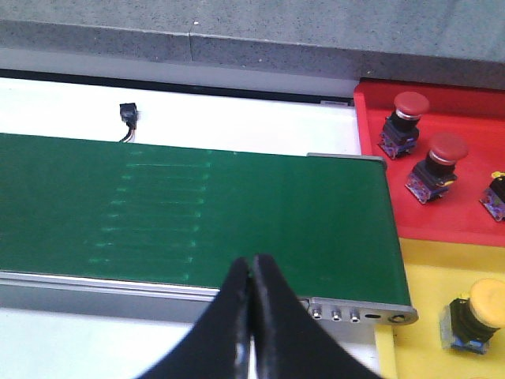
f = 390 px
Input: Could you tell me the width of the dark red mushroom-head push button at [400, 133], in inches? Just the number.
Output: 1.5
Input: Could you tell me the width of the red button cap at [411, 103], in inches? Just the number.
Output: 1.4
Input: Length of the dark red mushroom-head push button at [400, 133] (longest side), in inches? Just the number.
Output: 3.2
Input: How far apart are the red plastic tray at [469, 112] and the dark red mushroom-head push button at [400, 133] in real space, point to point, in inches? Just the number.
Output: 5.7
